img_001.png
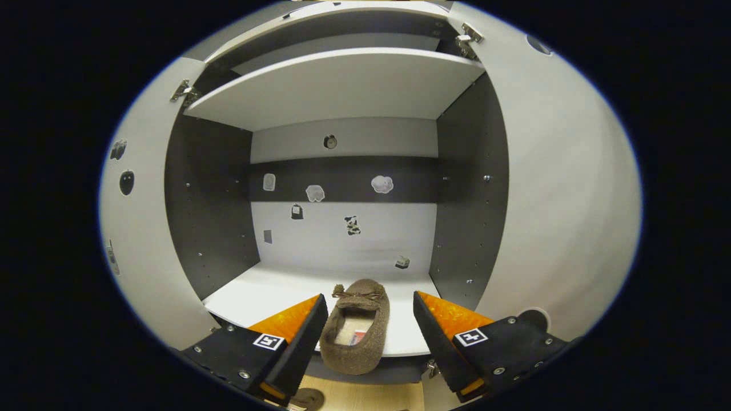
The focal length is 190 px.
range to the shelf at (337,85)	22.5 cm
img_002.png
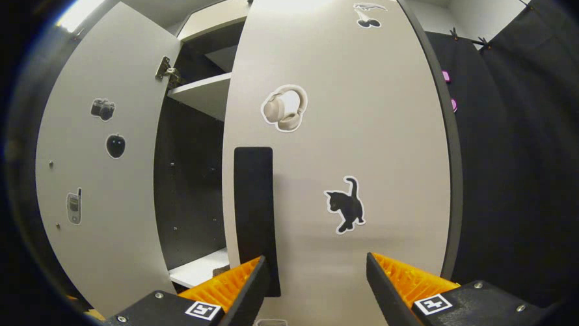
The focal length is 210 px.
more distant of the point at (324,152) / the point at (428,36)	the point at (428,36)
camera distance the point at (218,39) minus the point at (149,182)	5.0 cm
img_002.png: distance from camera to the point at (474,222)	43.7 cm
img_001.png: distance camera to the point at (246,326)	20.5 cm
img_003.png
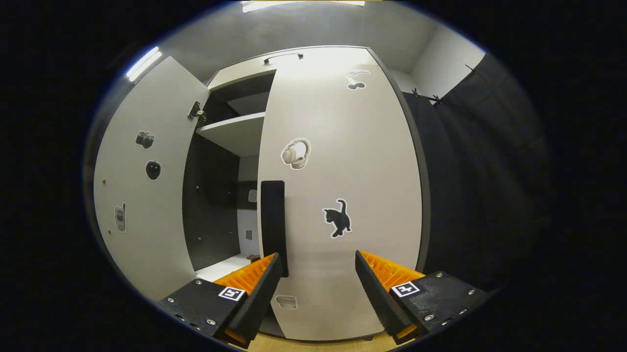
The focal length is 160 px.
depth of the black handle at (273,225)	19.1 cm
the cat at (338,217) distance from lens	21.1 cm
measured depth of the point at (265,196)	20.0 cm
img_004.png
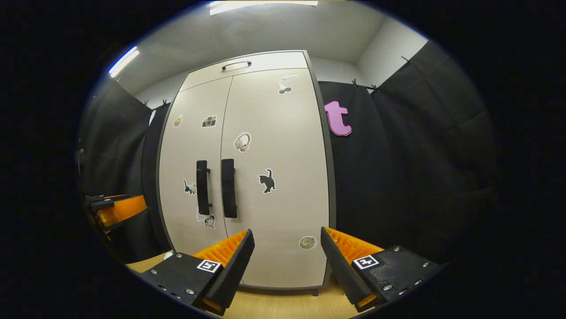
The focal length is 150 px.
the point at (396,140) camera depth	62.6 cm
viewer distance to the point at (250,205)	31.1 cm
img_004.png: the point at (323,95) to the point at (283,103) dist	64.0 cm
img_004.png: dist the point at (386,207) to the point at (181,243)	100.7 cm
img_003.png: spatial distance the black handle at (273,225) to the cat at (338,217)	9.0 cm
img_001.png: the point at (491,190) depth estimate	17.2 cm
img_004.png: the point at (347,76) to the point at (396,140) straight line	129.9 cm
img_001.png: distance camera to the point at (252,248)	44.5 cm
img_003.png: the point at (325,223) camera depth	21.1 cm
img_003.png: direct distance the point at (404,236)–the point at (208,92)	61.4 cm
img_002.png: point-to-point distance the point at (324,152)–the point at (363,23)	22.9 cm
